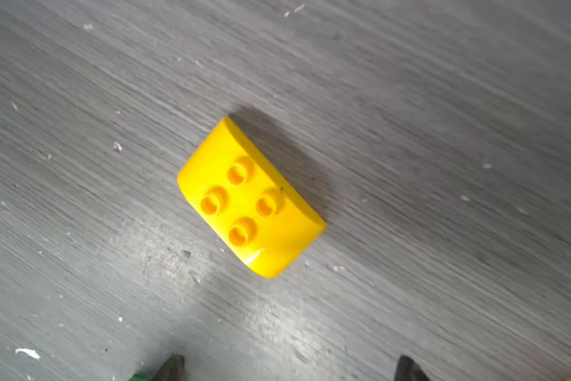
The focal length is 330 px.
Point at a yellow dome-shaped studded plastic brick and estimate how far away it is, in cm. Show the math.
Pixel: (237, 190)
Endpoints: (197, 148), (297, 256)
Size in pixels = √((297 - 197)² + (256 - 148)²) = 147 px
True size ≈ 5.8 cm
Depth = focal length · true size / size in pixels = 330 · 5.8 / 147 = 13.0 cm
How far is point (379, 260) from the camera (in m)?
0.145
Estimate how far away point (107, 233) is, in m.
0.169
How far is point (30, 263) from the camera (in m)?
0.180
